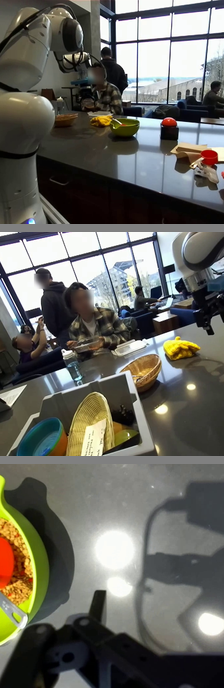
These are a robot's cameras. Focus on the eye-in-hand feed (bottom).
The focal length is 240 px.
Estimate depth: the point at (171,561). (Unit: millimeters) 313
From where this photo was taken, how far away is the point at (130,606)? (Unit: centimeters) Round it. 33
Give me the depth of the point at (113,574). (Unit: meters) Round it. 0.33
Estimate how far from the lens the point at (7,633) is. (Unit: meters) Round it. 0.30
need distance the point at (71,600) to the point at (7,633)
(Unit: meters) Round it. 0.09
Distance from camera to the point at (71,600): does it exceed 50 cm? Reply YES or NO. NO
